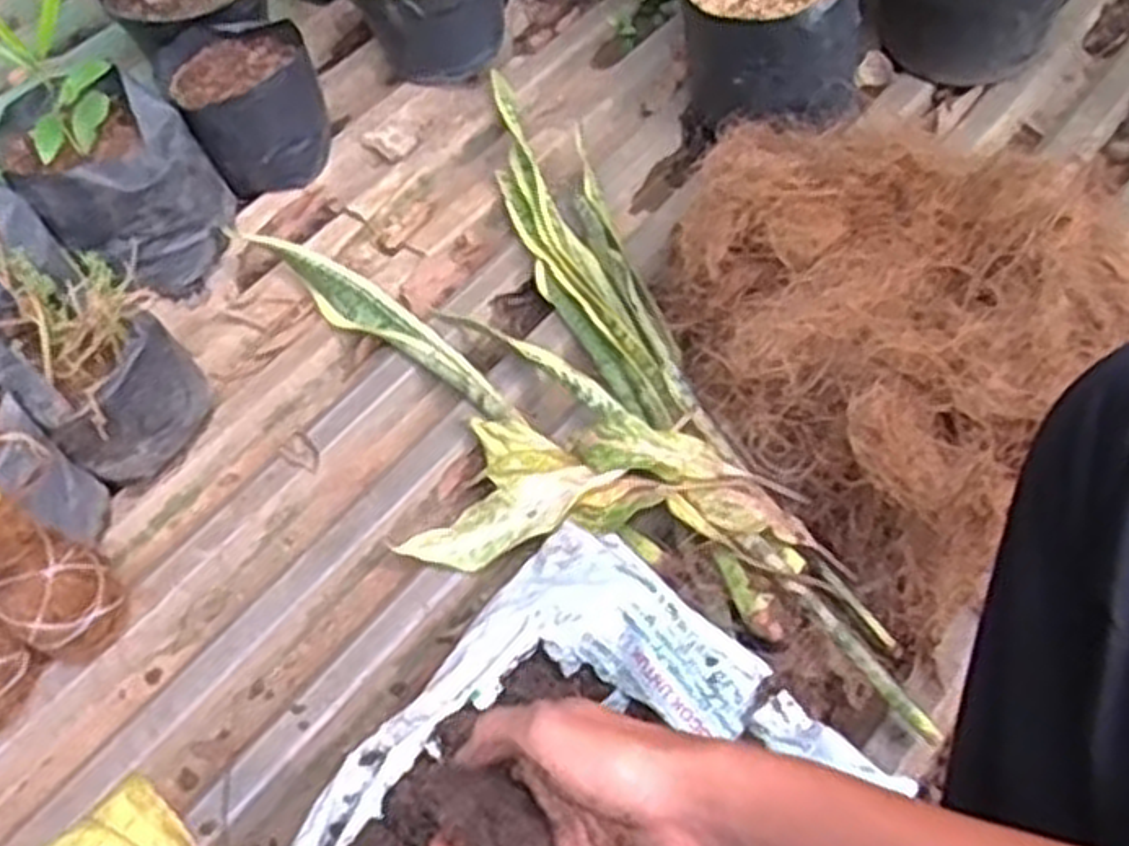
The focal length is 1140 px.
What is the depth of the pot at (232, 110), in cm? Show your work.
Edge pixels: (216, 27), (292, 191)
Real size ≈ 17.2 cm
Size in pixels = sqrt((292 - 216)^2 + (191 - 27)^2) = 181 px
Distance = focal length * real size / size in pixels = 1140 * 17.2 / 181 = 108.3 cm
